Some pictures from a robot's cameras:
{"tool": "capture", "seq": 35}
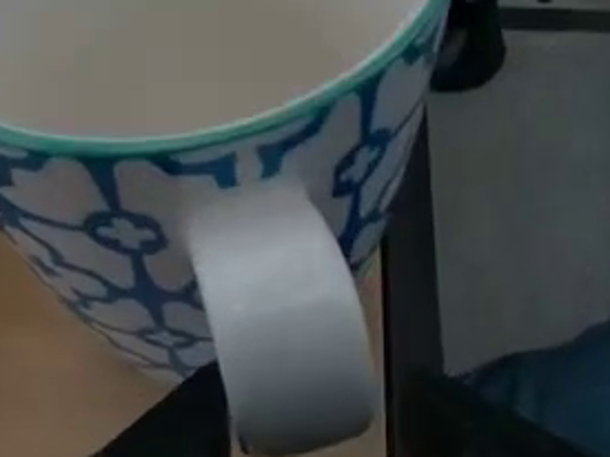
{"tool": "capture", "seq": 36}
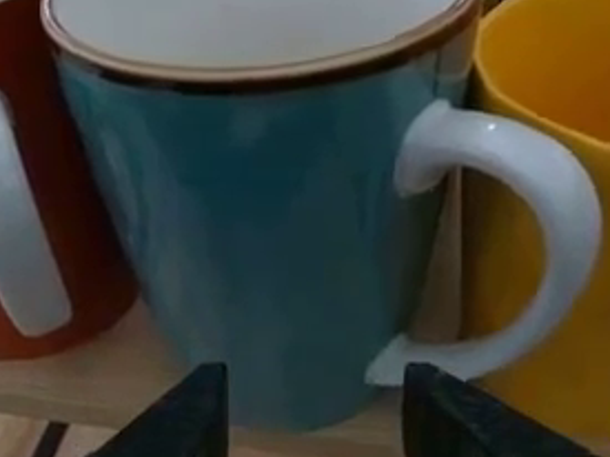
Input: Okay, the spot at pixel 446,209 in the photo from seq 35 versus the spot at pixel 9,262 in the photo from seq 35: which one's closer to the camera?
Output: spot at pixel 9,262 in the photo from seq 35
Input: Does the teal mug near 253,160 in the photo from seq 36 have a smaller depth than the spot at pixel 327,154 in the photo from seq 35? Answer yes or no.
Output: No.
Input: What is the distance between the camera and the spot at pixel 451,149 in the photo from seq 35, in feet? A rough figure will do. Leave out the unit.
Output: 5
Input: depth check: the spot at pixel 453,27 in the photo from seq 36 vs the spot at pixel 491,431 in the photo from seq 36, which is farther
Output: spot at pixel 453,27 in the photo from seq 36
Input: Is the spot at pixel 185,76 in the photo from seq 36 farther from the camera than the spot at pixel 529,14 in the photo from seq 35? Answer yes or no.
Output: No.
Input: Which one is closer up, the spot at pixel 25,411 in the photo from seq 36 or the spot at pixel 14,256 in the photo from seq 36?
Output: spot at pixel 14,256 in the photo from seq 36
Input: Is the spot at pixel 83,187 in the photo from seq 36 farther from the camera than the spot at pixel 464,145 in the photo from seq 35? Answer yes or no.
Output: No.
